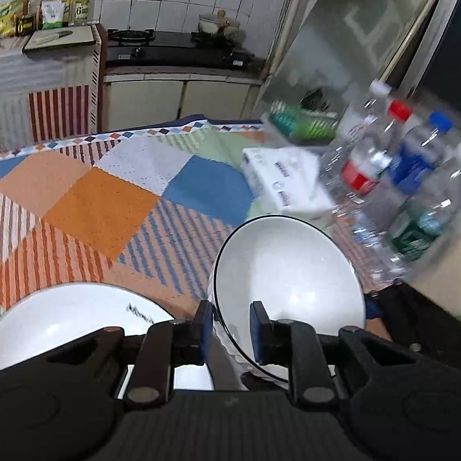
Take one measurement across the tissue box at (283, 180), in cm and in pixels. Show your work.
Actual size ≈ 13.2 cm
Edges: (243, 171), (327, 190)
Apparent size = √((327 − 243)² + (190 − 171)²) = 86 px
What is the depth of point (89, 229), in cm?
34.5
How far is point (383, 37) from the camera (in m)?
0.655
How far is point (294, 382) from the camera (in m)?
0.066
